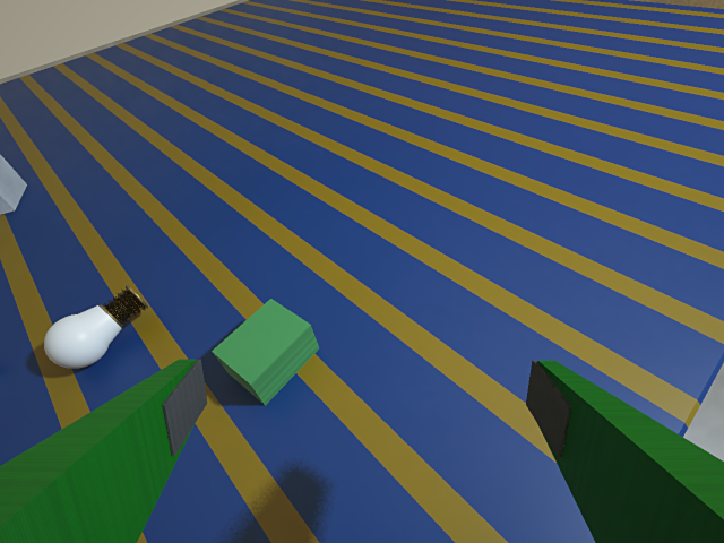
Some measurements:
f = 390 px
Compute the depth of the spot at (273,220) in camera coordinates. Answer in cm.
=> 27.2 centimeters
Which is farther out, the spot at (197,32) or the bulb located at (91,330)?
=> the spot at (197,32)
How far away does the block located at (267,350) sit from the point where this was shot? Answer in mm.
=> 175 millimeters
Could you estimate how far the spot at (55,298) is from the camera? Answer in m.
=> 0.245 meters
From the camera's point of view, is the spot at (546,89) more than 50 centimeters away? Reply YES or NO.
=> NO
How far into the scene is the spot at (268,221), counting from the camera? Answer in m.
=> 0.272 meters
